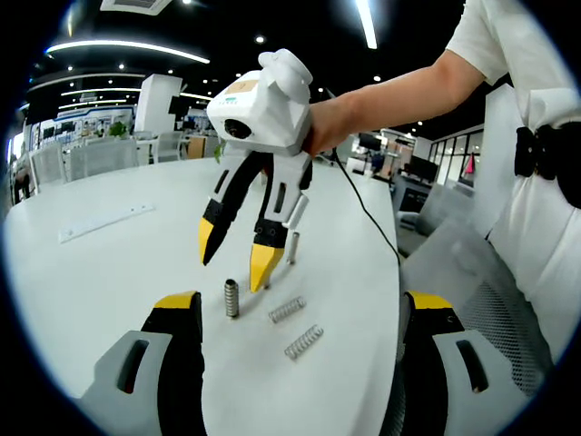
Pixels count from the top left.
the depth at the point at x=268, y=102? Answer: 0.112 meters
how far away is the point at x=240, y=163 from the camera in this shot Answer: 0.171 meters
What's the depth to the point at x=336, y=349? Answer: 0.182 meters
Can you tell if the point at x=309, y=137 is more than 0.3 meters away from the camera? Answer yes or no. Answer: no
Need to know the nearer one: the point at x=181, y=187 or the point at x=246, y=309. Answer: the point at x=246, y=309
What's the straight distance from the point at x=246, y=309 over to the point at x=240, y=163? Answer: 0.175 meters
